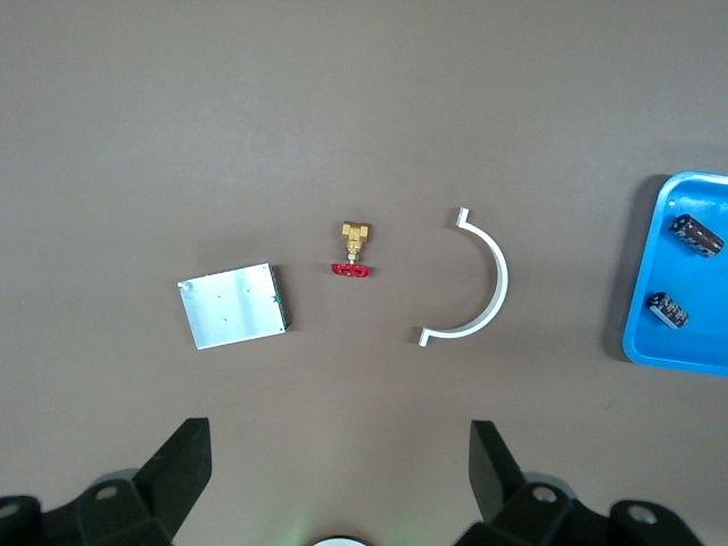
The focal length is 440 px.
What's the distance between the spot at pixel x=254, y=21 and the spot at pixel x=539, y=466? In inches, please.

29.7

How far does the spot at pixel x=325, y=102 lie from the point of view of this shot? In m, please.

0.586

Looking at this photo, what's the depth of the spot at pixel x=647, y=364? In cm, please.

60.4

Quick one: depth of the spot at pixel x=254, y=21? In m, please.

0.570

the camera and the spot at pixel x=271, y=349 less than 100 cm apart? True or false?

true

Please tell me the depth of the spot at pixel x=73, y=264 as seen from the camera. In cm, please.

63.6

